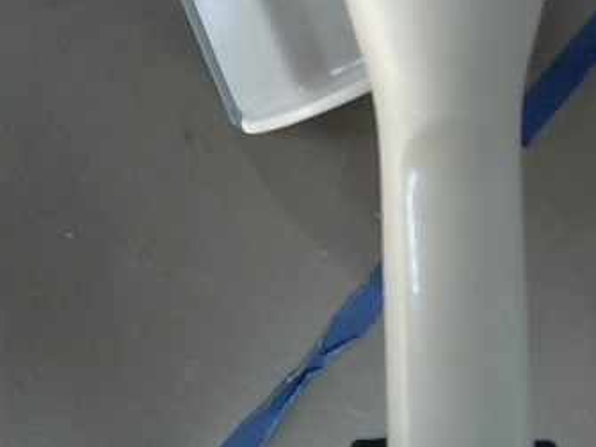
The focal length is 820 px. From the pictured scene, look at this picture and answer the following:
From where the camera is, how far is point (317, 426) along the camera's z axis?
23.2cm

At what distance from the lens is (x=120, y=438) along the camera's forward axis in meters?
0.23

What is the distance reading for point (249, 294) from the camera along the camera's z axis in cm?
22.8

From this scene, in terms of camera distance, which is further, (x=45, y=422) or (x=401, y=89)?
(x=45, y=422)

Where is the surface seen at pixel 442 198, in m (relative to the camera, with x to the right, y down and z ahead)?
(0.023, -0.004, 0.130)

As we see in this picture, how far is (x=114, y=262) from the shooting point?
0.23m

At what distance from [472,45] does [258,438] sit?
14.0cm

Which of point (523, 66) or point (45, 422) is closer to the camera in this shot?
point (523, 66)

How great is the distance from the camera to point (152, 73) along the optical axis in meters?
0.22

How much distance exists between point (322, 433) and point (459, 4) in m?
0.14

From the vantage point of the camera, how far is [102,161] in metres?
0.23

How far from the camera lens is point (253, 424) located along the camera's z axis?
0.761 feet

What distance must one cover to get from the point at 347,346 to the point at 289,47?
0.08 metres

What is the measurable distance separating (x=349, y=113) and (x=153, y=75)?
53 millimetres

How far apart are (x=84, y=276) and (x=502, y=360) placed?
13.4cm

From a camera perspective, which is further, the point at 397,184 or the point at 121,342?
the point at 121,342

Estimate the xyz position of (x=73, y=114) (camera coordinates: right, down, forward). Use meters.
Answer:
(-0.059, -0.029, 0.224)

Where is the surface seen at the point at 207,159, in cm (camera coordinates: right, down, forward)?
(-2.4, -1.7, 22.4)

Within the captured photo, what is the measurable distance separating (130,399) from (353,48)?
4.42 inches

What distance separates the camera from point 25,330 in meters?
0.23

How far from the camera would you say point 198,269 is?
0.23m
